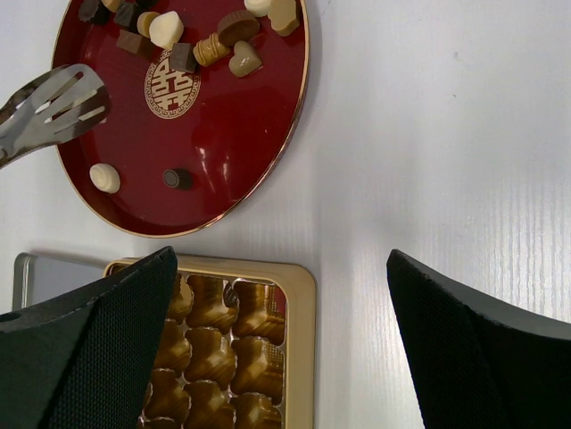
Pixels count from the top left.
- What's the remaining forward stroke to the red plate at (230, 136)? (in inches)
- 6.8 in.
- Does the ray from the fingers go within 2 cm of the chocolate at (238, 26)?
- No.
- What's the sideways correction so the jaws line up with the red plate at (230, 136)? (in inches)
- Left by 1.9 in.
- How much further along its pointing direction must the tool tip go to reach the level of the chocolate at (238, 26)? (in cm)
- 22.8 cm.
